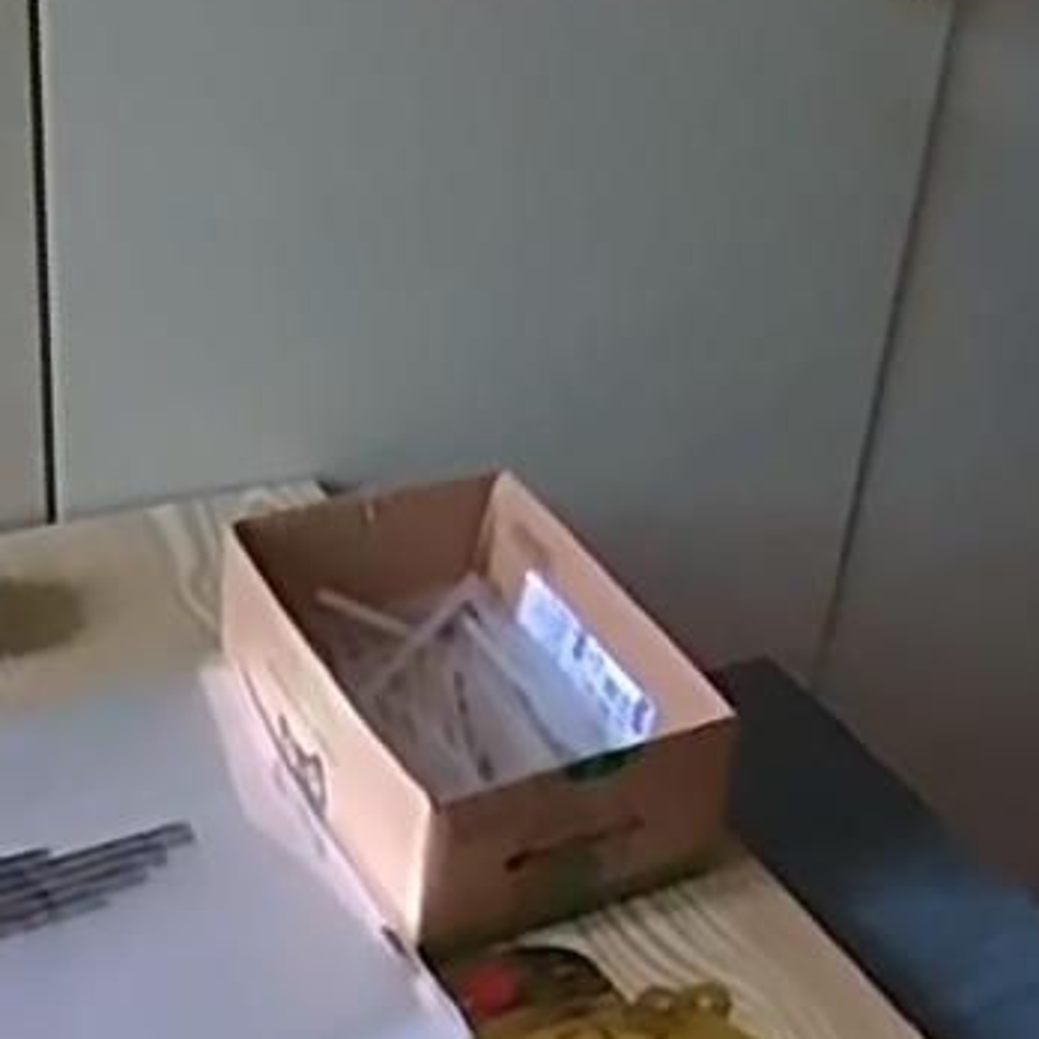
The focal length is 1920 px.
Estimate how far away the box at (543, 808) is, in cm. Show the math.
Endpoints: (322, 498), (606, 904)
True span ≈ 18.2 cm
Apparent span = √((606 - 322)² + (904 - 498)²) = 495 px
Distance = focal length × true span / apparent span = 1920 × 18.2 / 495 = 70.6 cm
